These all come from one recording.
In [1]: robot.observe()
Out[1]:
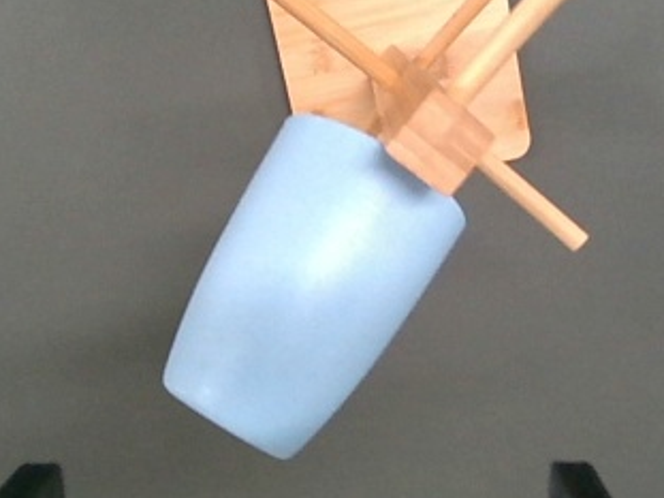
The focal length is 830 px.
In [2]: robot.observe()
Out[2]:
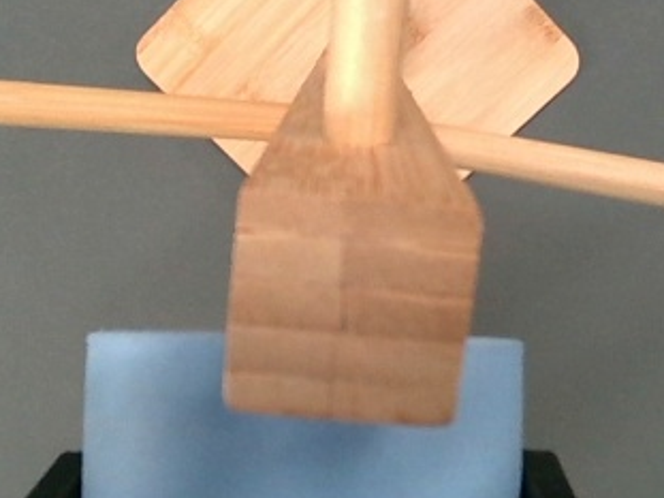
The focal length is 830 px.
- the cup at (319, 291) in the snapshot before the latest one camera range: 0.275 m
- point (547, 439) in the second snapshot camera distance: 0.477 m
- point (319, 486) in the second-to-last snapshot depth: 0.673 m
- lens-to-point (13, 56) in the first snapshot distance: 0.585 m
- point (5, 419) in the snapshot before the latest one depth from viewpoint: 0.662 m
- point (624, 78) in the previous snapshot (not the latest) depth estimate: 0.581 m
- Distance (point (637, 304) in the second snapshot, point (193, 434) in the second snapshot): 0.379 m
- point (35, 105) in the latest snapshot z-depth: 0.176 m
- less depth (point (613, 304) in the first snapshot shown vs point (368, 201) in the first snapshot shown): Point (368, 201) in the first snapshot shown
